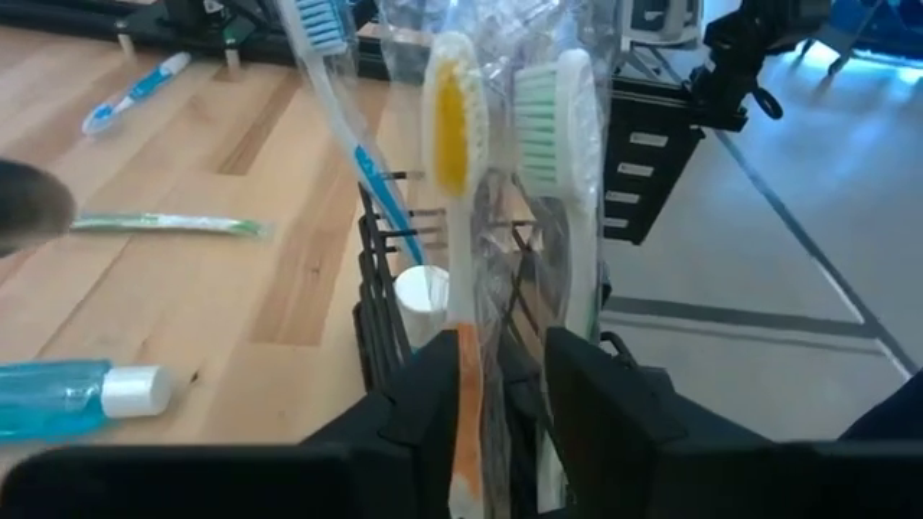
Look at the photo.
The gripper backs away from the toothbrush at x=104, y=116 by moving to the right.
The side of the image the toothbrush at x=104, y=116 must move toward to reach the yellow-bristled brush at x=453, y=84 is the right.
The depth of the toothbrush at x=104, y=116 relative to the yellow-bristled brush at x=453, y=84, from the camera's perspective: farther.
